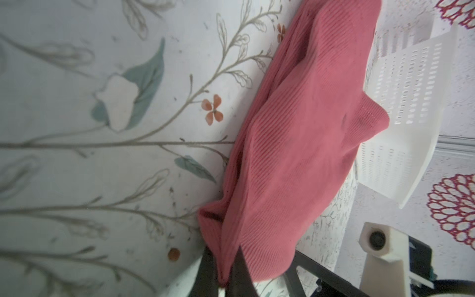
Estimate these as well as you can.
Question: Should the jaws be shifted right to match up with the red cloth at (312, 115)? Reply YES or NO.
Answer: YES

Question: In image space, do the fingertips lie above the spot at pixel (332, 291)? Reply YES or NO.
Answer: YES

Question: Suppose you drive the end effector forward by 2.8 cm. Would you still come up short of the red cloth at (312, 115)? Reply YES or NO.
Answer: YES

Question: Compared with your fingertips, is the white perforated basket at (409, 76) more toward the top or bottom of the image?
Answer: top

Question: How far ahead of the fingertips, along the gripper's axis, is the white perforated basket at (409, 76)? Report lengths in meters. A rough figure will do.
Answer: 0.27 m

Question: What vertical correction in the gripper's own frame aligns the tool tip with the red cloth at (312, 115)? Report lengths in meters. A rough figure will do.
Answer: up by 0.05 m

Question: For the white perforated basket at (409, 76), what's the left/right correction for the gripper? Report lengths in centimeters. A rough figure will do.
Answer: right by 35 cm

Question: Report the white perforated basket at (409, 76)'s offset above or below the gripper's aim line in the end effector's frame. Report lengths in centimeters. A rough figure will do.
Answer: up by 6 cm

